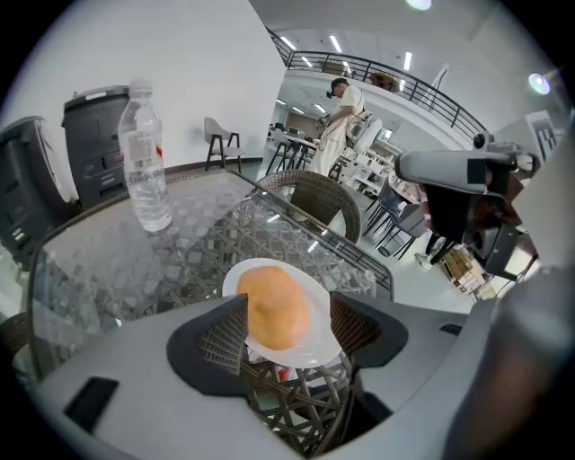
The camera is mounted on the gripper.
i need the depth for the point at (360, 190)
Use millimeters. Format: JSON -> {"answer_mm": 3620}
Estimate, in the real 3D scene, the distance from the point at (360, 190) to the point at (313, 251). Use millimeters. Format: JSON -> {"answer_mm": 4097}
Distance, the point at (212, 253) to the point at (315, 242)? Use millimeters. Format: JSON -> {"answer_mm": 222}
Along the camera's optical axis, how much farther is the point at (366, 215) than the point at (315, 242)? Use millimeters. Format: JSON -> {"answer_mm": 2102}
Say the depth of the point at (206, 294). Use millimeters. Format: JSON -> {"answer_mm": 159}
Depth of the point at (313, 251) from the viewer? Use millimeters. Format: JSON -> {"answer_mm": 295}
How far does the point at (366, 215) sit from the point at (206, 294)? Use millimeters. Format: JSON -> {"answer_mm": 2810}
